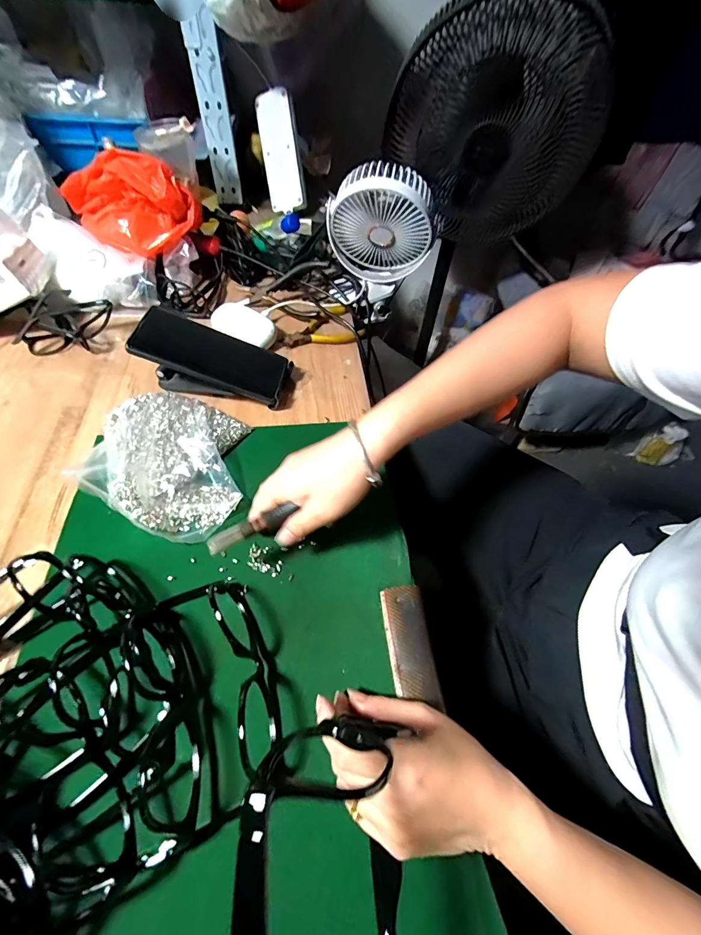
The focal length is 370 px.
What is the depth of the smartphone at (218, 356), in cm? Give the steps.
Edge pixels: (135, 328), (284, 390)
True size parallel to the image plane ≈ 18.5 cm
Size in the image = √((284 − 135)² + (390 − 328)²) = 161 px
Distance from the camera = focal length × true size / size in the image = 370 × 18.5 / 161 = 42.5 cm
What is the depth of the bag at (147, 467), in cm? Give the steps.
Edge pixels: (108, 416), (238, 506)
True size parallel to the image plane ≈ 16.1 cm
Size in the image = √((238 − 108)² + (506 − 416)²) = 158 px
Distance from the camera = focal length × true size / size in the image = 370 × 16.1 / 158 = 37.7 cm
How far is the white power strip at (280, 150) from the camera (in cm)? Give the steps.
Edge pixels: (270, 89), (291, 212)
True size parallel to the image plane ≈ 24.1 cm
Size in the image = √((291 − 270)² + (212 − 89)²) = 125 px
Distance from the camera = focal length × true size / size in the image = 370 × 24.1 / 125 = 71.3 cm
